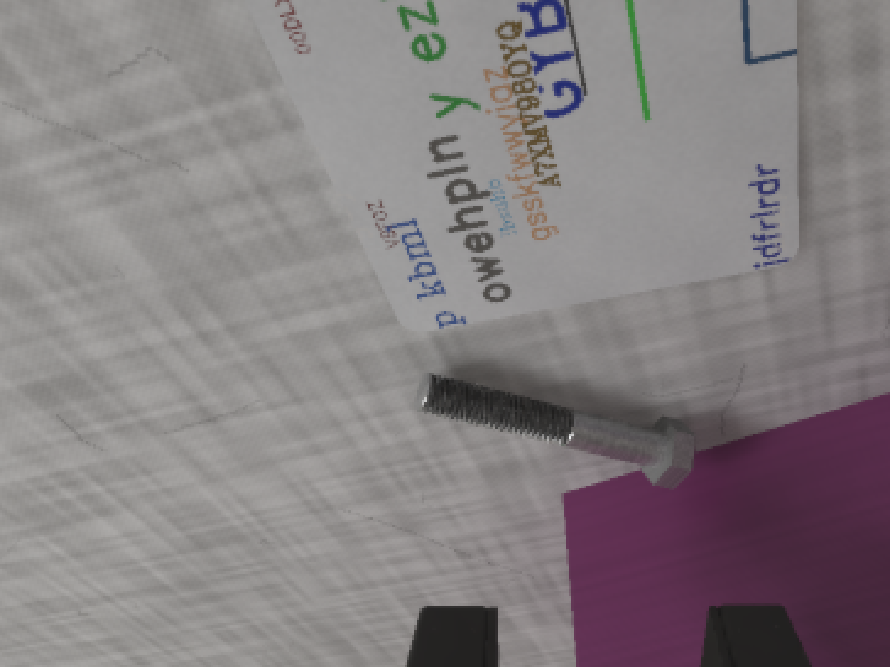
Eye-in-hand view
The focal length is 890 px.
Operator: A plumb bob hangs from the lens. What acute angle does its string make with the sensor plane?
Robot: 42 deg
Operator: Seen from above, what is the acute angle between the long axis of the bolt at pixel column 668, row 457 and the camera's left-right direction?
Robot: 21 deg
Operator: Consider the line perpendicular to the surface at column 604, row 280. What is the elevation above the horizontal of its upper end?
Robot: 90 deg
